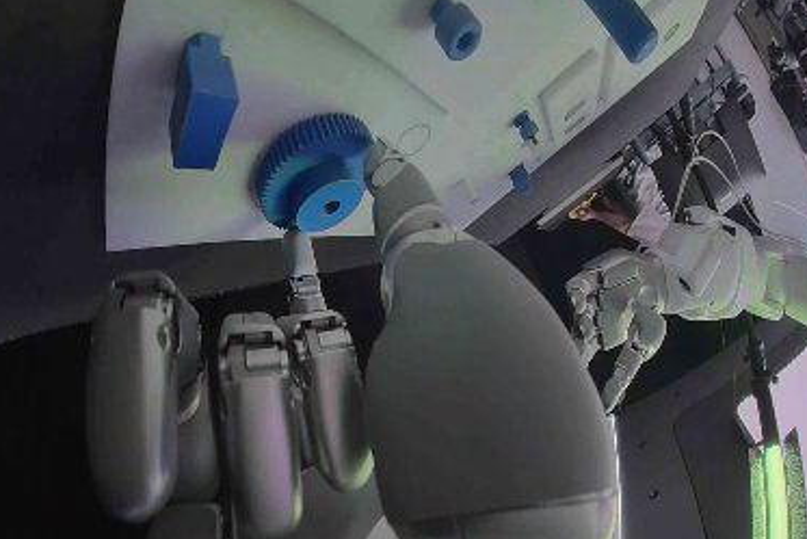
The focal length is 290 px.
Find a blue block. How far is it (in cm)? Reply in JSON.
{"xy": [202, 96], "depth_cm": 5.3}
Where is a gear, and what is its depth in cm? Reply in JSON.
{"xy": [316, 169], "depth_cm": 11.6}
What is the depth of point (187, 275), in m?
0.164
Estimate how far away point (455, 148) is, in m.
0.189
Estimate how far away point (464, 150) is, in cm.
19.8
